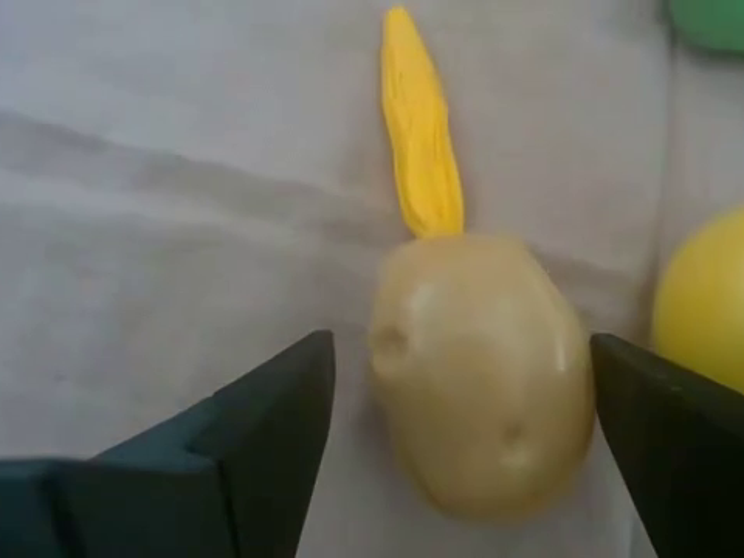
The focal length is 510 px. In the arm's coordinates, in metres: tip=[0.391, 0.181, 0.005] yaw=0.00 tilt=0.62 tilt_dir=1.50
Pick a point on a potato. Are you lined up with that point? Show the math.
Potato: pixel (481, 369)
Where the gripper would land if lowered vertically: (468, 362)
Offset right in the picture ~ 0.000 m
Offset up in the picture ~ -0.003 m
Picture right, in the arm's axes = (cos(yaw), sin(yaw)) = (cos(0.00), sin(0.00)) = (1.000, 0.000)
Picture up, in the arm's axes = (-sin(yaw), cos(yaw)) = (0.000, 1.000)
Move = offset right * picture right + offset up * picture up = 0.000 * (1.000, 0.000) + (-0.003) * (0.000, 1.000) = (0.000, -0.003) m
Goal = tip + move = (0.391, 0.181) + (0.000, -0.003) = (0.391, 0.178) m
Length of the move = sqrt(0.000**2 + (-0.003)**2) = 0.003 m
Lined up (within 0.02 m)? 0.003 < 0.02, so yes
